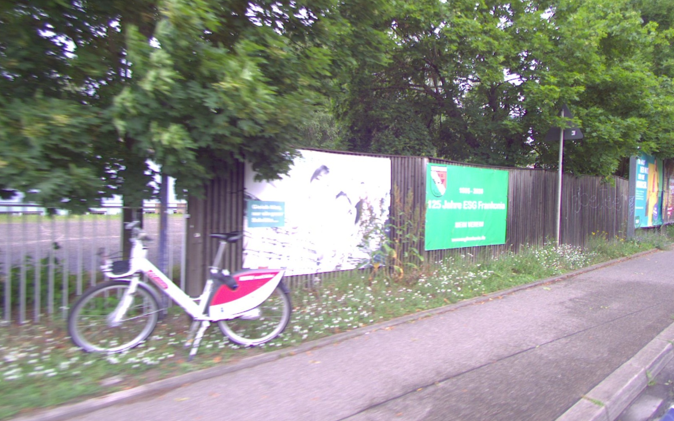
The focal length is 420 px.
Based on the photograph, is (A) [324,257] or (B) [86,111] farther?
(A) [324,257]

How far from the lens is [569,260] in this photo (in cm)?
781

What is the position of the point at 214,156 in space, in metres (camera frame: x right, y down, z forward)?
(-1.30, -0.55, 4.49)

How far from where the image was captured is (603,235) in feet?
36.9

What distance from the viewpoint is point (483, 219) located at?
323 inches

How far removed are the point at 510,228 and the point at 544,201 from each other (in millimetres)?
1432

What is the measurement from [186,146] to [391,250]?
360cm

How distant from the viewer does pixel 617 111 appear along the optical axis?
980cm

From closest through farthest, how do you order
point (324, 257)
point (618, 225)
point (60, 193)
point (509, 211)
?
point (60, 193) < point (324, 257) < point (509, 211) < point (618, 225)

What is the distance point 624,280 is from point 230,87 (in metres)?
7.13

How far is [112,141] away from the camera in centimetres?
411

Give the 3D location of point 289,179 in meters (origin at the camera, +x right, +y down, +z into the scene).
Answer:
(-0.64, -0.41, 5.68)

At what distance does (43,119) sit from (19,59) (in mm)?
796

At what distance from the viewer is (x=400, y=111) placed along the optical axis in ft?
31.4

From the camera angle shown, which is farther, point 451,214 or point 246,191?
point 451,214

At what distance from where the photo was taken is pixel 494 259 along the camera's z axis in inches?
307

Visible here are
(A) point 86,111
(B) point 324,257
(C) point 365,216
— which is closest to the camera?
(A) point 86,111

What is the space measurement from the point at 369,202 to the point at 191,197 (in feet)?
8.46

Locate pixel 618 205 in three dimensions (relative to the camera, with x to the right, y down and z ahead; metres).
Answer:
(8.14, -0.14, 11.89)

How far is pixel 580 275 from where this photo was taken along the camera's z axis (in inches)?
291

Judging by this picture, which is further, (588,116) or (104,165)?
(588,116)

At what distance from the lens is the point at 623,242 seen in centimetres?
1115

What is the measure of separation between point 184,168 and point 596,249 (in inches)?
382
